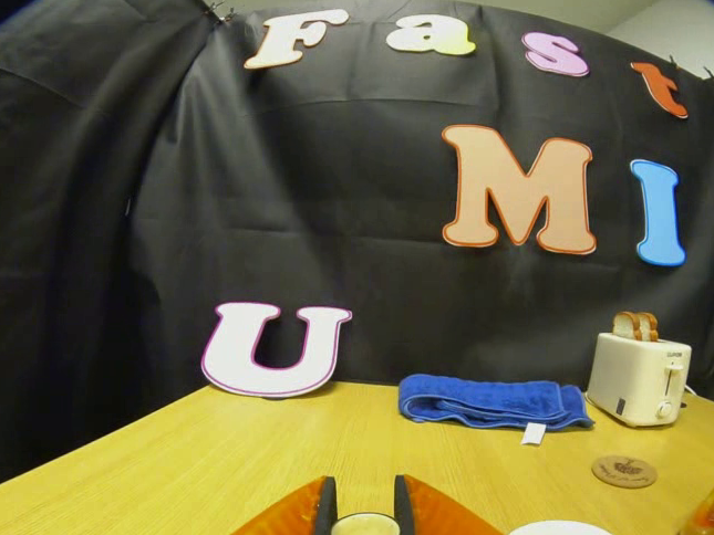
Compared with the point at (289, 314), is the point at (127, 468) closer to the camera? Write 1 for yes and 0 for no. 1
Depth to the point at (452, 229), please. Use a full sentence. The distance between the lens and the point at (452, 229) is 70.4 centimeters.
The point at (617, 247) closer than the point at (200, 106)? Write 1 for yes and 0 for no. 1
